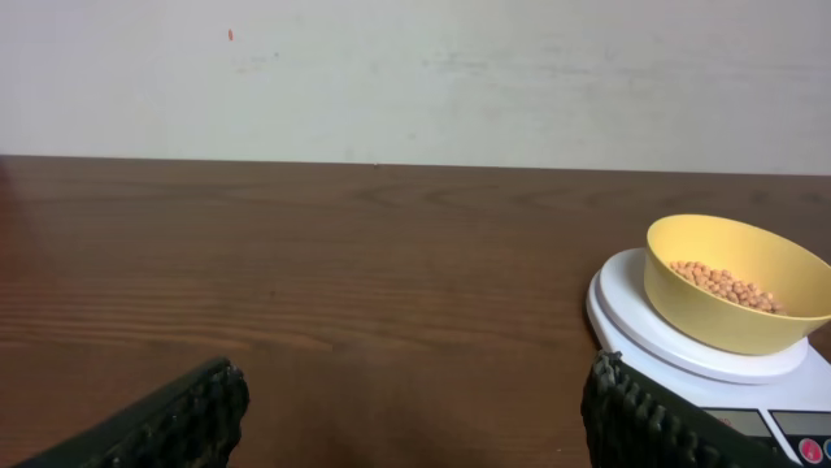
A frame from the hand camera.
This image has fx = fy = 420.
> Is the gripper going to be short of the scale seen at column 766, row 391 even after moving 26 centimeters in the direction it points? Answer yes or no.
No
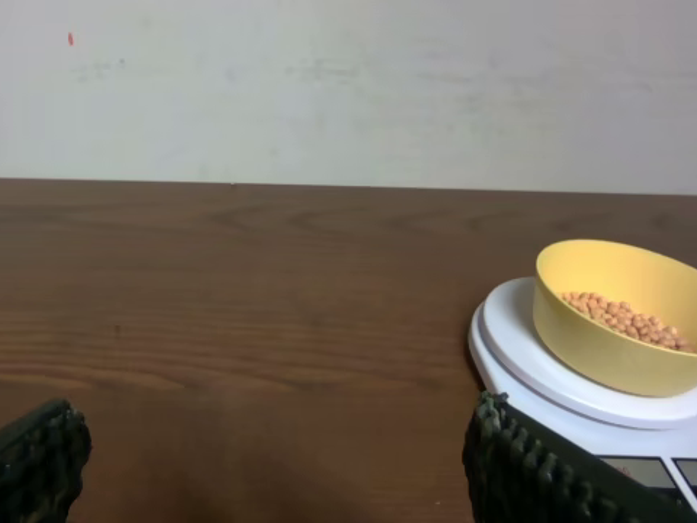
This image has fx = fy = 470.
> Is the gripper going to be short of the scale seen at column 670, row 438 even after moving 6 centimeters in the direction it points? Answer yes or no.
Yes
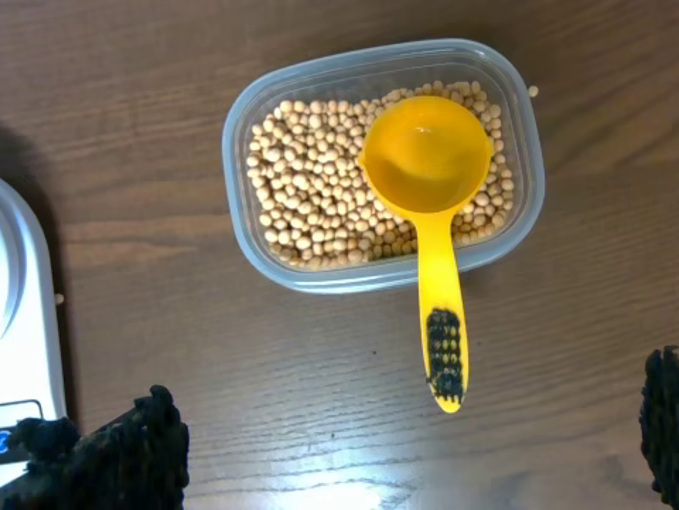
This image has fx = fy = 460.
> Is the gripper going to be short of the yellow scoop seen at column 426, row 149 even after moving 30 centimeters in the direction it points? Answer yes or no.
No
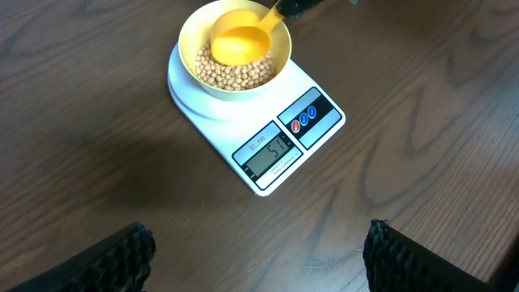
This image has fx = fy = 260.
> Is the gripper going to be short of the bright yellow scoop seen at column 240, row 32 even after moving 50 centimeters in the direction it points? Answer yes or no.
No
